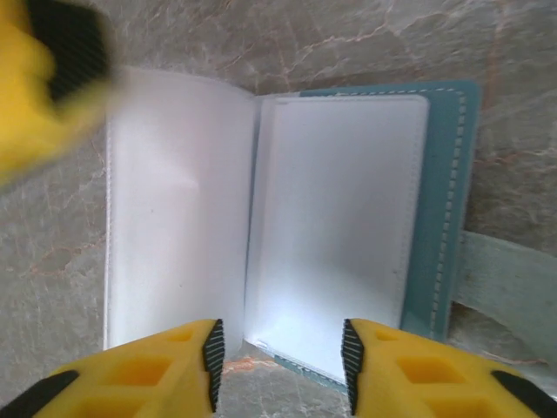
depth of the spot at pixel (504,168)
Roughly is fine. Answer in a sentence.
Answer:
From where the picture was taken, the spot at pixel (504,168) is about 0.10 m away.
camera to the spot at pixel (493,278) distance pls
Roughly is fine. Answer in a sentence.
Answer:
The spot at pixel (493,278) has a depth from the camera of 0.10 m.
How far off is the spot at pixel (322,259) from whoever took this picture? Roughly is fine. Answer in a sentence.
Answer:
The camera sees the spot at pixel (322,259) at a depth of 0.12 m.
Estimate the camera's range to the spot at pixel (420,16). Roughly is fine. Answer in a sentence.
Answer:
From where the picture was taken, the spot at pixel (420,16) is about 0.11 m away.
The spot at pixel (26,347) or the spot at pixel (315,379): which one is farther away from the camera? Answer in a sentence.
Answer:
Out of the spot at pixel (26,347) and the spot at pixel (315,379), the one further from the camera is the spot at pixel (26,347).
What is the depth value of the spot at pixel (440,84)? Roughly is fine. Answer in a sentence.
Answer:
Seen from the camera, the spot at pixel (440,84) lies at a depth of 0.10 m.
